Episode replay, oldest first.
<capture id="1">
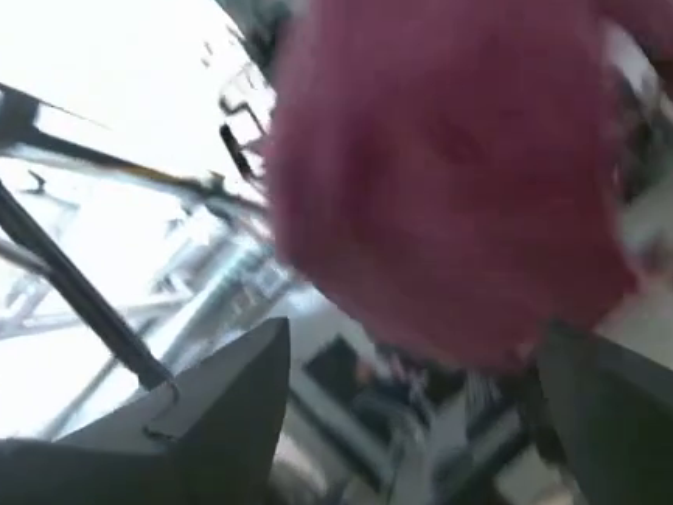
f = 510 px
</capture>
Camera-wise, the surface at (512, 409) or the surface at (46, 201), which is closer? surface at (512, 409)
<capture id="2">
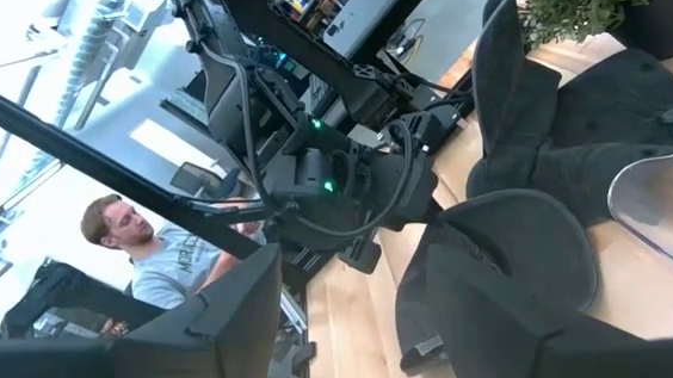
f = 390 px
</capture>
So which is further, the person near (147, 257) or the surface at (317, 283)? person near (147, 257)
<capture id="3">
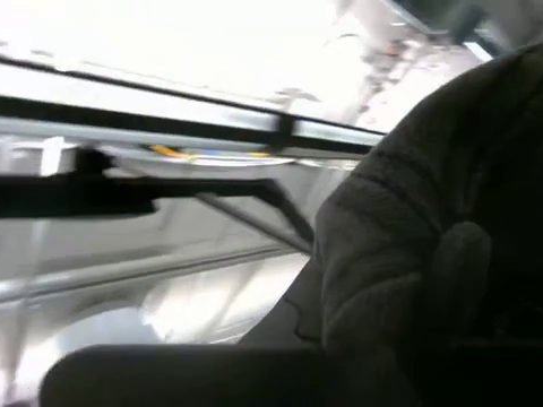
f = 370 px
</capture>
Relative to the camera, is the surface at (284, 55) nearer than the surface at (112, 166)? No
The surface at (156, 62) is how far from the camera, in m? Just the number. 2.27
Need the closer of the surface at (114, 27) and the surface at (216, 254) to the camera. surface at (114, 27)
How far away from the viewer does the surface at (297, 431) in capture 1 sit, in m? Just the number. 5.08
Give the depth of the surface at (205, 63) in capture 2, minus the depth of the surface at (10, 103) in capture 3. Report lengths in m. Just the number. -0.60
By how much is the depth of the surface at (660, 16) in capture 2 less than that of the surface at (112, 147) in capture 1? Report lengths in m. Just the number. 1.53
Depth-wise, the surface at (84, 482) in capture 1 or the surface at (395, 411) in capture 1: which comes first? surface at (84, 482) in capture 1
